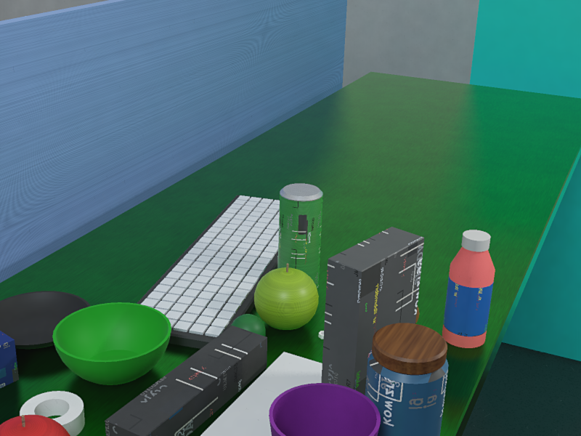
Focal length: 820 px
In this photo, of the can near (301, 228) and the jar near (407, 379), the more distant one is the can.
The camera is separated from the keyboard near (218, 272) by 105 cm.
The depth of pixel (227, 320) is 94 cm.
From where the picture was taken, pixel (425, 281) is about 109 cm away.
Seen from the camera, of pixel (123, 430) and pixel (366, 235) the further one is pixel (366, 235).
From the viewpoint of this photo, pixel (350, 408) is 69 cm away.
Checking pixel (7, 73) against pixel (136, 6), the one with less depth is pixel (7, 73).
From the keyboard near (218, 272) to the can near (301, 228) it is 13 cm.
